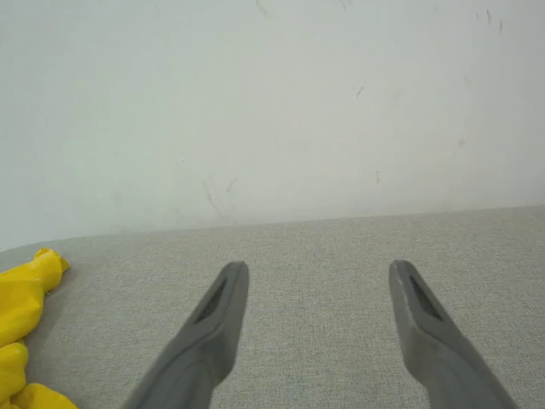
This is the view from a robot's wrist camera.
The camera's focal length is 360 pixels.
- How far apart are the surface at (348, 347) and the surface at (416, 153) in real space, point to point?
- My estimate is 14 in.
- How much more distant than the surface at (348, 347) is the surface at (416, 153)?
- The surface at (416, 153) sits 11 in further back.
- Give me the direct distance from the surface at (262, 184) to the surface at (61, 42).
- Around 12 in, point to point.
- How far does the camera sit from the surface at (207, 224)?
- Looks like 24 in.
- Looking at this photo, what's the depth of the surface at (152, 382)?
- Maybe 3 in.
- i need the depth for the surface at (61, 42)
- Depth: 19 in.
